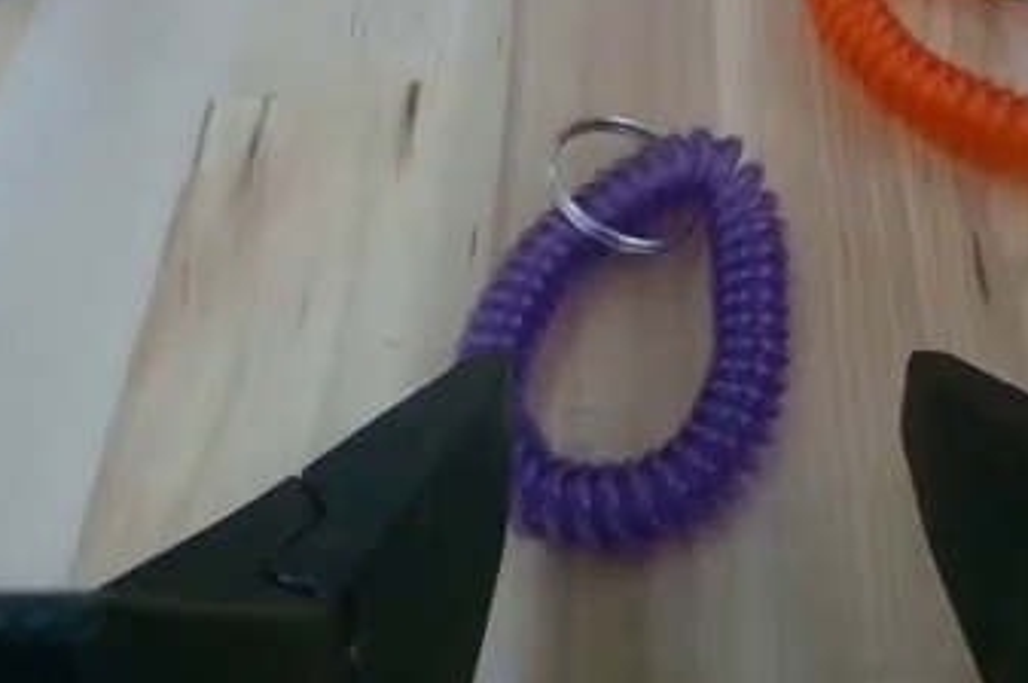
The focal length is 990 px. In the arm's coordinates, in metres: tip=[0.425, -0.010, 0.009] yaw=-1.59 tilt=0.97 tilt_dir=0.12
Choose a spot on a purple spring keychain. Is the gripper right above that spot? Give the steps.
Purple spring keychain: pixel (651, 324)
Going straight down, the gripper lands at: (731, 446)
Gap right in the image ≈ -0.010 m
Gap up in the image ≈ 0.021 m
Image right, in the arm's axes = (cos(yaw), sin(yaw)) = (cos(-1.59), sin(-1.59)) = (-0.019, -1.000)
Image up, in the arm's axes = (-sin(yaw), cos(yaw)) = (1.000, -0.019)
Move = gap right × image right + gap up × image up = -0.010 × (-0.019, -1.000) + 0.021 × (1.000, -0.019) = (0.021, 0.010) m
Goal = tip + move = (0.425, -0.010) + (0.021, 0.010) = (0.446, 0.000) m
Distance to move = √(0.021² + 0.010²) = 0.023 m
Lined up (within 0.02 m)? 0.023 ≥ 0.02, so no
